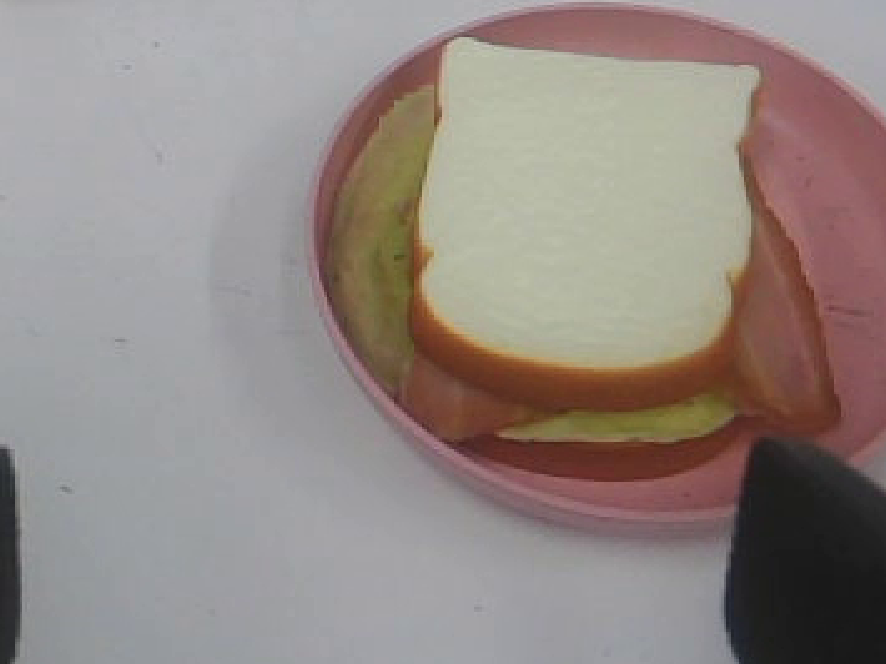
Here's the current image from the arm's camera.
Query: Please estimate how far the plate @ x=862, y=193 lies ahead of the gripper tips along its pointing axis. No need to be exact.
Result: 30cm
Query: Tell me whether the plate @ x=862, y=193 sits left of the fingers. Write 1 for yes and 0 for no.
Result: 0
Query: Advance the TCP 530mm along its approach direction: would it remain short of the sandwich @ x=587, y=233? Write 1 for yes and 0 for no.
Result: 0
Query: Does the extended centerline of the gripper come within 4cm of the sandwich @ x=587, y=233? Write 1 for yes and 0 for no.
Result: 0
